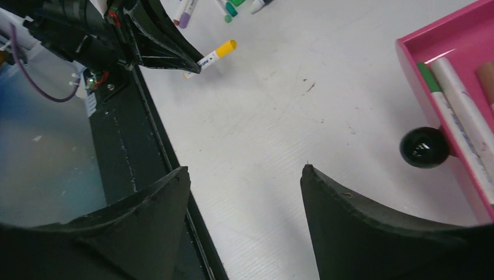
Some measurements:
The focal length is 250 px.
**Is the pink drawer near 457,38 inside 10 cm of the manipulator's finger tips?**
No.

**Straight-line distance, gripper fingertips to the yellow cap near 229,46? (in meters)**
About 0.20 m.

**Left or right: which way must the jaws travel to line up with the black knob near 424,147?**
Right.

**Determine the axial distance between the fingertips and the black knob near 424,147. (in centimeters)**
About 3 cm.

